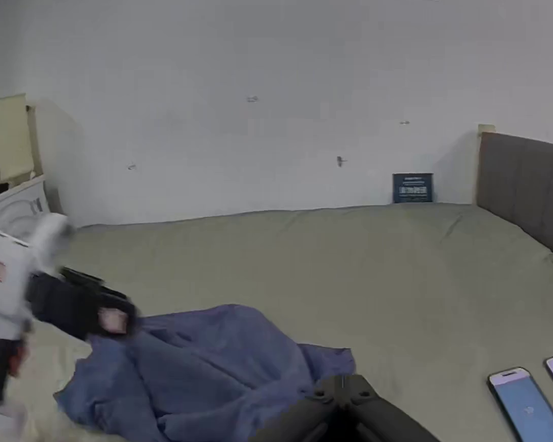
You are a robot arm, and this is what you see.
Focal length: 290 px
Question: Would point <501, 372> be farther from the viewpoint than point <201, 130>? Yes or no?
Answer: No

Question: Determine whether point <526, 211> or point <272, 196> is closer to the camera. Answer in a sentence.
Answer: Pretty sure it's point <526, 211>.

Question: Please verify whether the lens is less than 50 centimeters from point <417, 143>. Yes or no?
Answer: No

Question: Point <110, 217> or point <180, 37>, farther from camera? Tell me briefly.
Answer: Point <110, 217>, by depth.

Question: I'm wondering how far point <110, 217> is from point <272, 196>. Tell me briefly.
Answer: Straight line: 90.1 centimeters.

